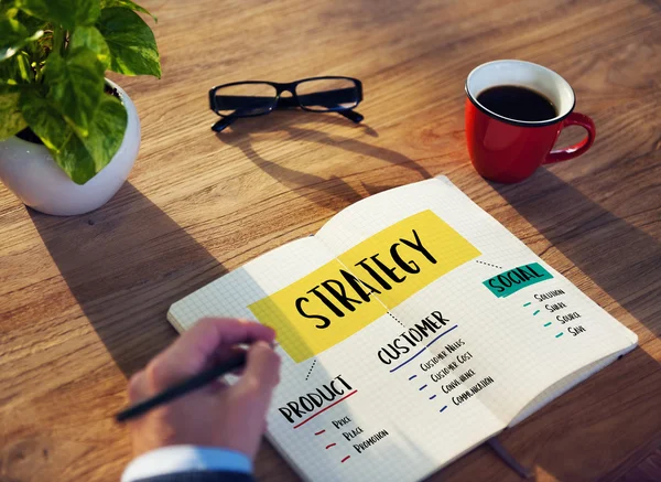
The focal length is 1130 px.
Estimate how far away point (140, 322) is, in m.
0.879
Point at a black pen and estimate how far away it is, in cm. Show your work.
Position in the image: (182, 388)
Opposite edges: (115, 419), (245, 357)
Size in pixels = sqrt((245 - 115)^2 + (419 - 357)^2) = 144 px
Actual size ≈ 9.2 cm
Depth = focal length * actual size / size in pixels = 1130 * 9.2 / 144 = 72.2 cm
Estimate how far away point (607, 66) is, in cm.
114.2
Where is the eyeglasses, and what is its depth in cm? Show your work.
Position in the image: (272, 98)
Opposite edges: (209, 103), (361, 94)
Size in pixels = sqrt((361 - 209)^2 + (103 - 94)^2) = 152 px
Actual size ≈ 14.3 cm
Depth = focal length * actual size / size in pixels = 1130 * 14.3 / 152 = 106.3 cm
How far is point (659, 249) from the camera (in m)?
0.959
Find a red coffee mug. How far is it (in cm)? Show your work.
Position in the image: (515, 135)
Opposite edges: (466, 136), (588, 117)
Size in pixels = sqrt((588 - 466)^2 + (136 - 117)^2) = 123 px
Actual size ≈ 10.7 cm
Depth = focal length * actual size / size in pixels = 1130 * 10.7 / 123 = 98.3 cm
